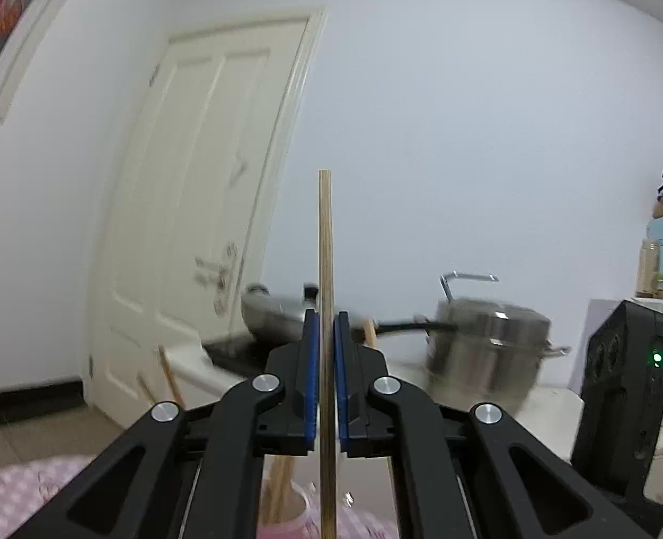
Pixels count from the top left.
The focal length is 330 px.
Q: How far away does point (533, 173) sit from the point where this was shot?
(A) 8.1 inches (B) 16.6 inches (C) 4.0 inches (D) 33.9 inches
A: D
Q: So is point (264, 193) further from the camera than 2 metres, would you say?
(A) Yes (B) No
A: B
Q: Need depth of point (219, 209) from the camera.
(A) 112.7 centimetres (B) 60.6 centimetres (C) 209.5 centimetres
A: A
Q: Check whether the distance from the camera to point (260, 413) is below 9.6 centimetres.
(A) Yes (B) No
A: A
